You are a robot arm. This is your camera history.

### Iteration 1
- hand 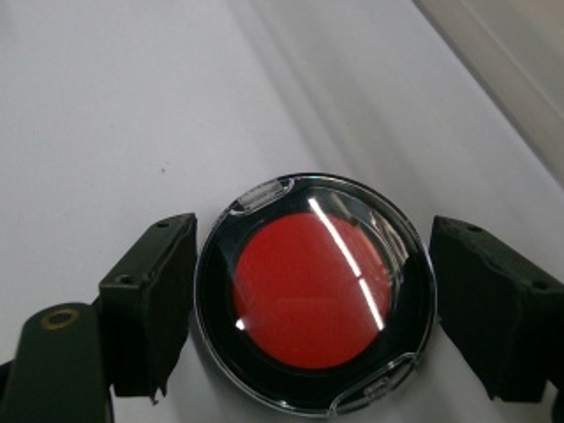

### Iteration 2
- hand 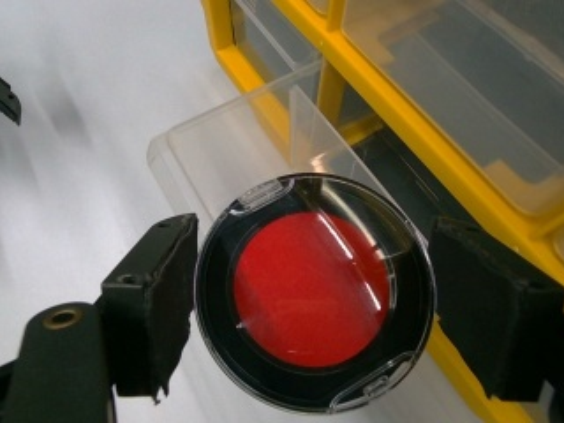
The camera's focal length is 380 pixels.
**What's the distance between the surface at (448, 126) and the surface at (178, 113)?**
approximately 9 in

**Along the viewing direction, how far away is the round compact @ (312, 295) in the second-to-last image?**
approximately 3 in

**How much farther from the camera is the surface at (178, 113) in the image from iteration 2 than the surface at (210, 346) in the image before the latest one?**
9 in

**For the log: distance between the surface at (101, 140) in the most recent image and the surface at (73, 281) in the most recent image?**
approximately 4 in

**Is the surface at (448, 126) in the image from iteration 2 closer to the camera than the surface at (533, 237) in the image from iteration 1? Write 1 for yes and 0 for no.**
0

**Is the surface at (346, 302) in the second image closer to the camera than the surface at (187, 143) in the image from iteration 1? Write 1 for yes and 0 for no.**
1

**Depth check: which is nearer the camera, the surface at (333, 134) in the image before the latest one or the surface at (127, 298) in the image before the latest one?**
the surface at (127, 298) in the image before the latest one

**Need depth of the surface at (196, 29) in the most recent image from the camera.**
approximately 14 in

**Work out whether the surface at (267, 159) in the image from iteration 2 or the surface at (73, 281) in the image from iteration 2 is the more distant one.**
the surface at (267, 159) in the image from iteration 2

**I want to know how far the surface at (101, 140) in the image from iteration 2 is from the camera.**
approximately 12 in

